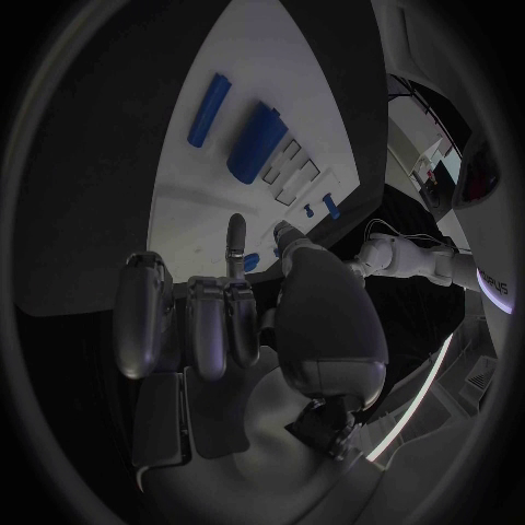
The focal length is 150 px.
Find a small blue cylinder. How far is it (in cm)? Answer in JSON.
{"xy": [265, 130], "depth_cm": 10.3}
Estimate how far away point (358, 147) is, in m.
0.196
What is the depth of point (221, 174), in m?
0.151
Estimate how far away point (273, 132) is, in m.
0.104
